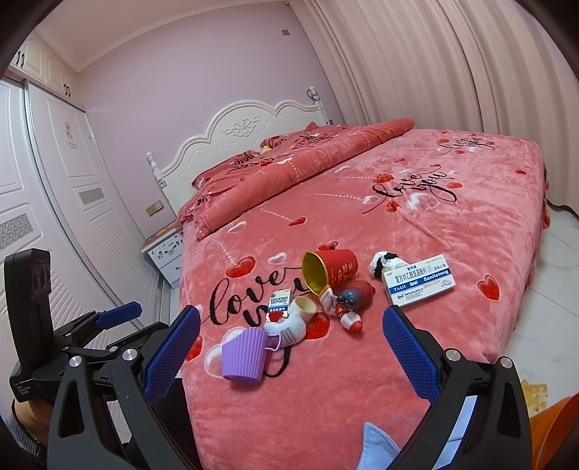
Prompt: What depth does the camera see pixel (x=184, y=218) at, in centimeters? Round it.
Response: 145

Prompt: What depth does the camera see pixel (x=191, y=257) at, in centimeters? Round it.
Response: 82

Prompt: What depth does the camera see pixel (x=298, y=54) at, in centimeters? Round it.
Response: 183

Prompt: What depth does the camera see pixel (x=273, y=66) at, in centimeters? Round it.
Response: 180

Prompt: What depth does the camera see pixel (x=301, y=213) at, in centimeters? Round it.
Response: 75

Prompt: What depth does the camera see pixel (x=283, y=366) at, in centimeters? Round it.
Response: 29

